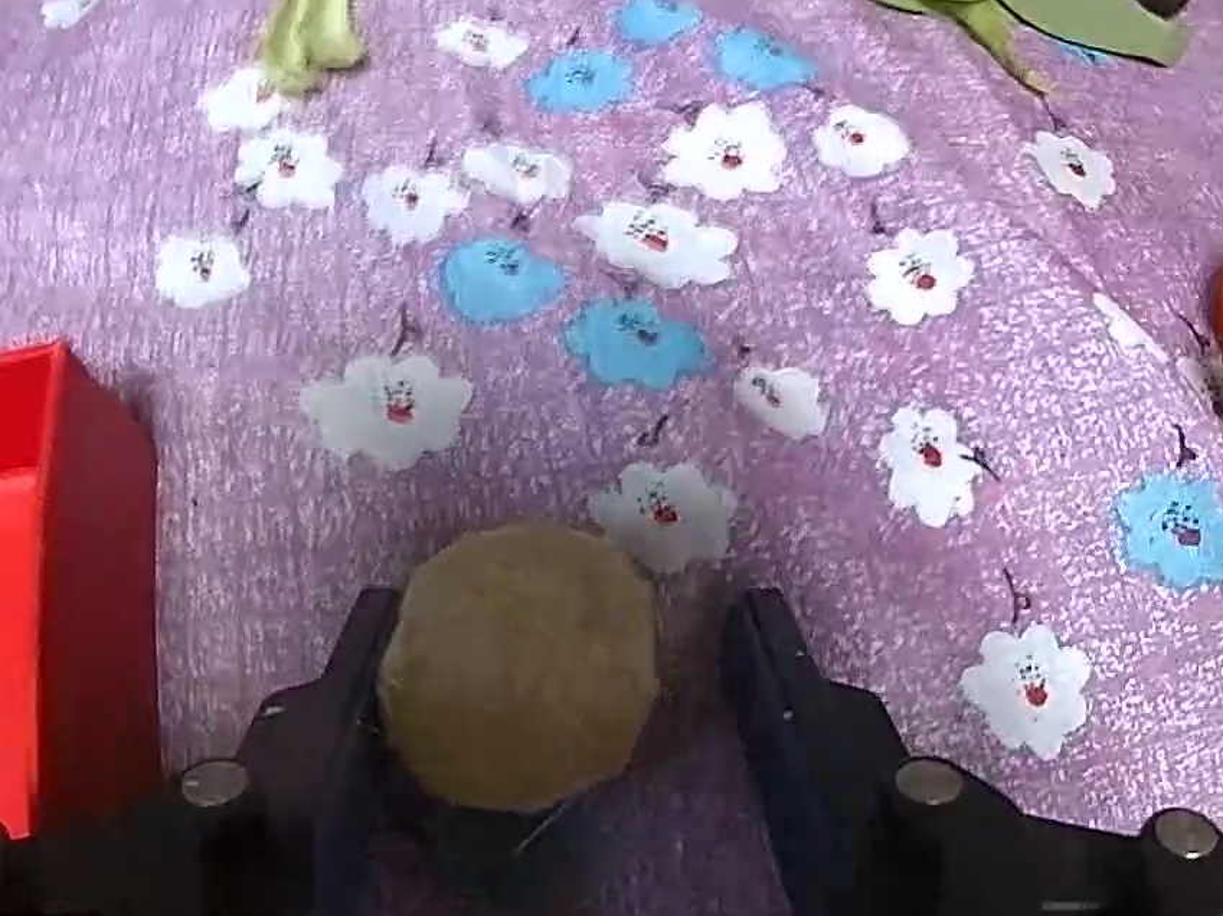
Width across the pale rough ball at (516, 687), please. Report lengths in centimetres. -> 3.1
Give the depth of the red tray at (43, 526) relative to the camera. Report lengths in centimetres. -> 9.6
